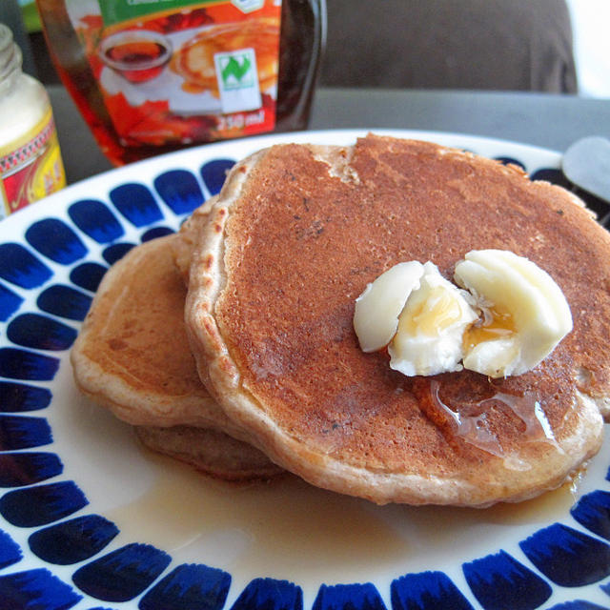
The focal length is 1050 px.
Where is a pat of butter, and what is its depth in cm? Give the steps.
Location: (464, 316)
Edge pixels: (354, 320), (569, 313)
Apparent size = sqrt((569 - 354)**2 + (320 - 313)**2) = 215 px
Real size ~ 5.5 cm
Depth = focal length * real size / apparent size = 1050 * 5.5 / 215 = 26.9 cm
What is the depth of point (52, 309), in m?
0.337
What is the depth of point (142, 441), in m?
0.302
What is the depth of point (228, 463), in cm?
29.4
